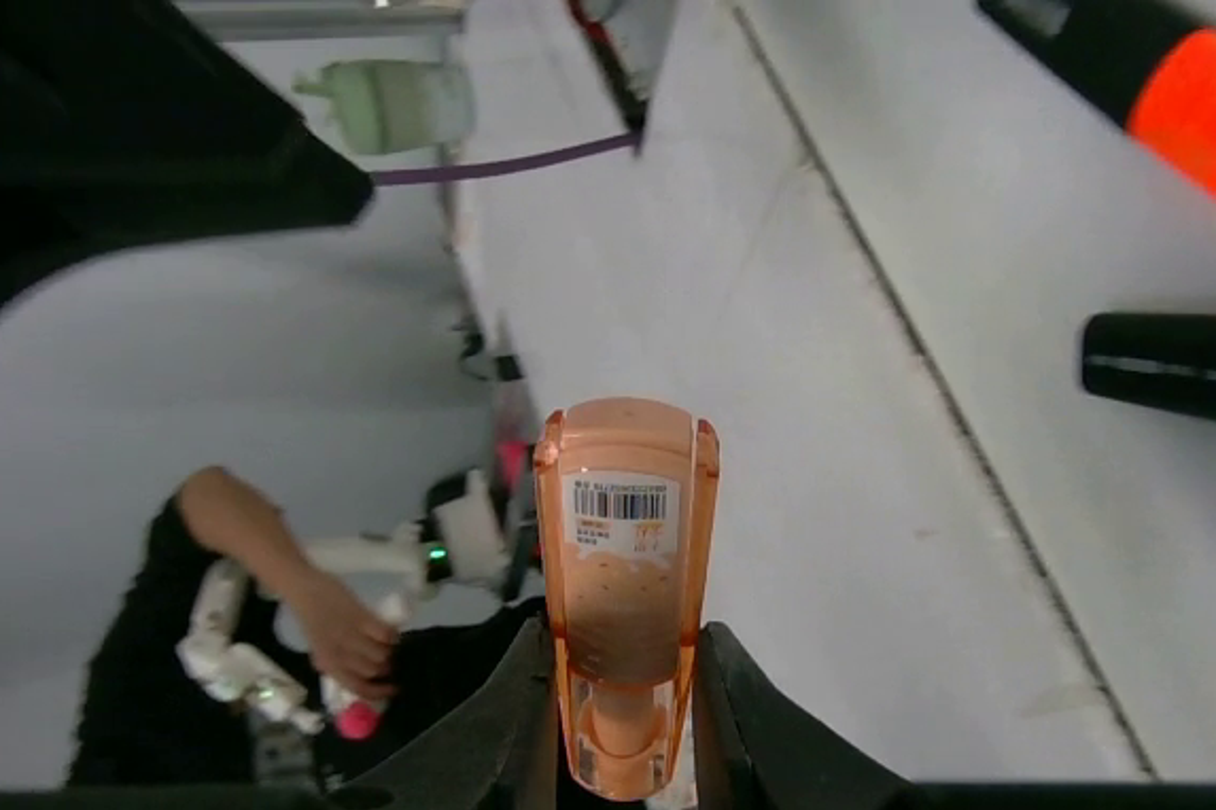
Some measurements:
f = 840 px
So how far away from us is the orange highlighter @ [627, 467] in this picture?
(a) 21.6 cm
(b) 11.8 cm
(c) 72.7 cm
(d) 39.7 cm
b
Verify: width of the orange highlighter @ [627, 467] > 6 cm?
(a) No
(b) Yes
a
